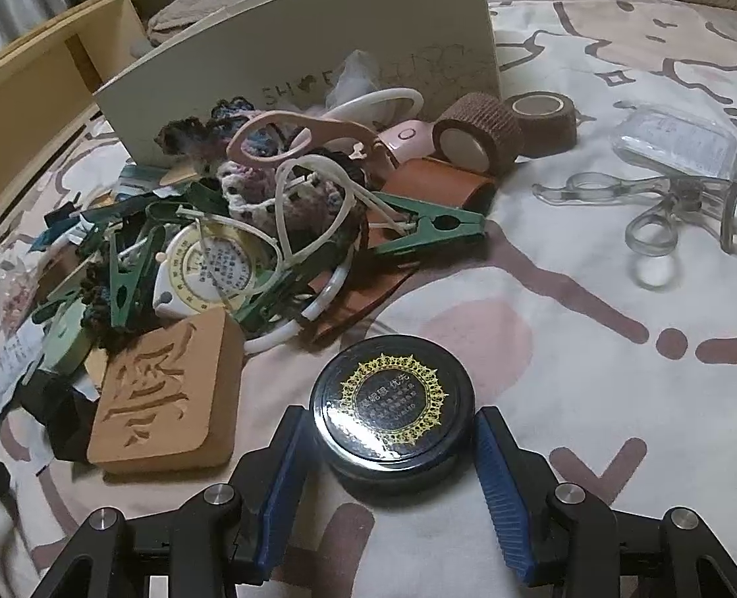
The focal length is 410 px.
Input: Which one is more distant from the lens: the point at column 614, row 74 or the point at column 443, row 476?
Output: point at column 614, row 74
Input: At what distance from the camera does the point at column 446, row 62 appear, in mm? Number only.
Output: 208
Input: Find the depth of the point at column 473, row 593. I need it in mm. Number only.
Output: 79
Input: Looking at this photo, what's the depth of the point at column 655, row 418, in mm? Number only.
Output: 93
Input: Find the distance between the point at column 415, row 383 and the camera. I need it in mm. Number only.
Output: 111
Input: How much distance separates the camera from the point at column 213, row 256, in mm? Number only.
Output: 170
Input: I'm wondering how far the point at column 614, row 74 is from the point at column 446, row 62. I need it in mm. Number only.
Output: 160
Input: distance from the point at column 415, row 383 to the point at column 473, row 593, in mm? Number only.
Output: 60
